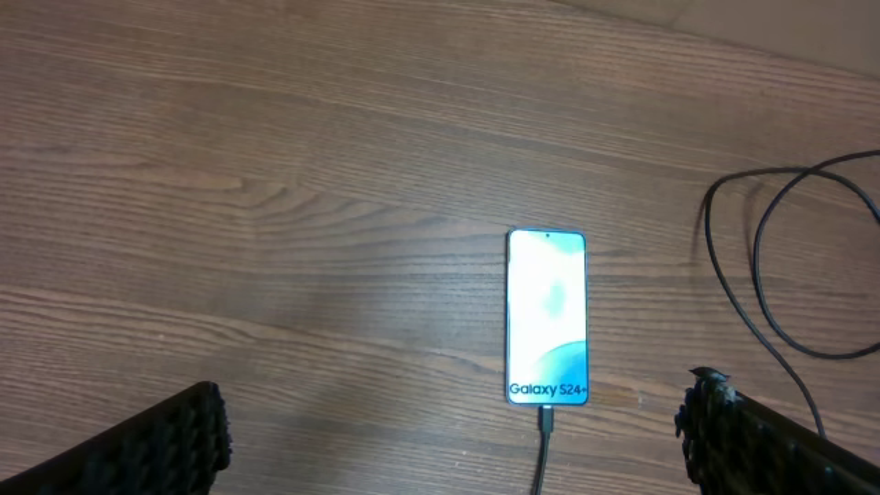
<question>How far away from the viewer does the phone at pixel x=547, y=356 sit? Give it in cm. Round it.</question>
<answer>40 centimetres</answer>
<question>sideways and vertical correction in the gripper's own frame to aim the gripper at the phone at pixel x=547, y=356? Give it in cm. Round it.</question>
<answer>10 centimetres right, then 19 centimetres down</answer>
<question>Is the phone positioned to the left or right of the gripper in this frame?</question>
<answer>Right</answer>
